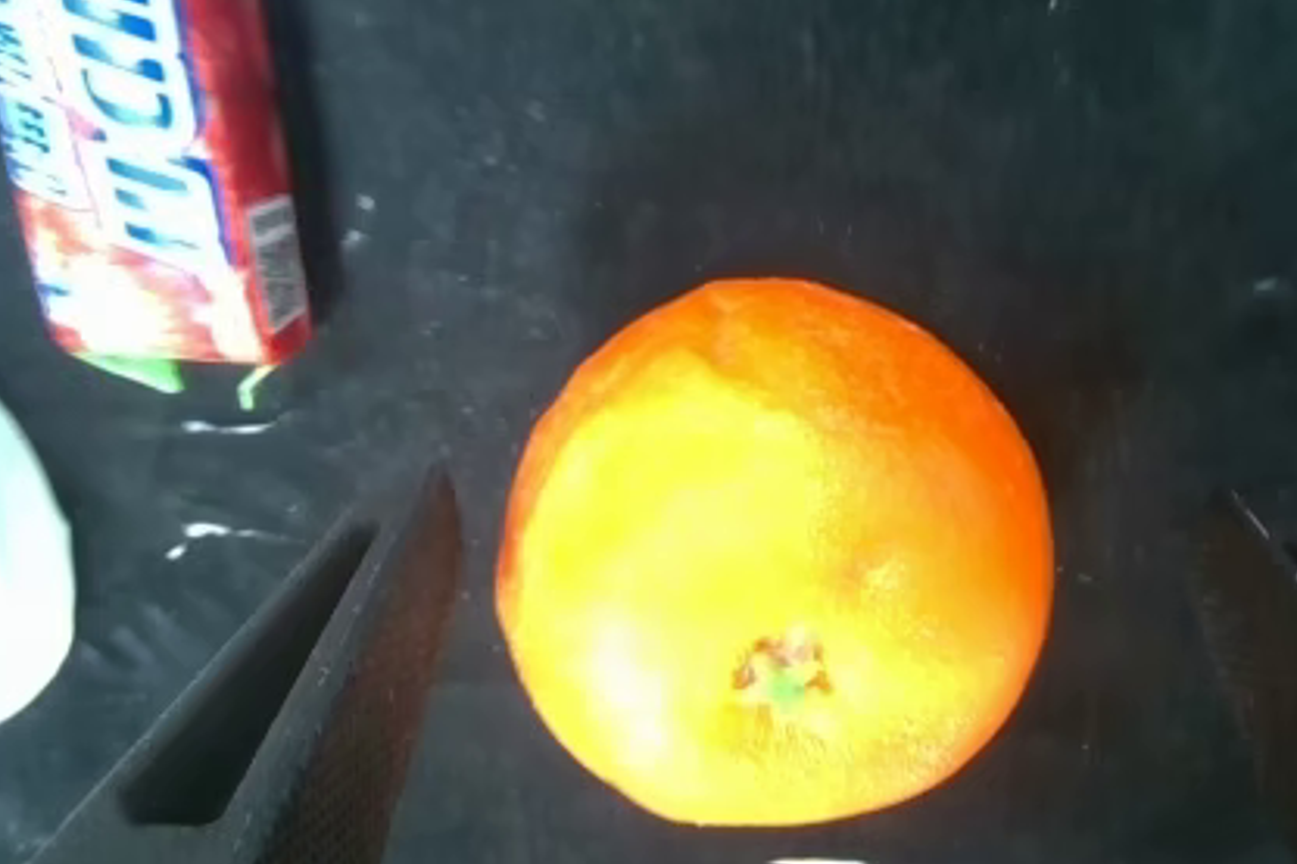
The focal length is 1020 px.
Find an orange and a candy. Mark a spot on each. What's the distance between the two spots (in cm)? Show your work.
Orange: at (777, 553), depth ≈ 11.2 cm
Candy: at (138, 163), depth ≈ 12.1 cm
Difference in the image plane ≈ 9.0 cm
Depth difference = 12.1 - 11.2 = 0.9 cm
Total distance = √(difference in the image plane² + depth difference²) = √(9.0² + 0.9²) = 9.0 cm
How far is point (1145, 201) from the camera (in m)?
0.139
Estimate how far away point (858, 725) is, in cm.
12.3
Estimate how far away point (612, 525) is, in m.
0.114
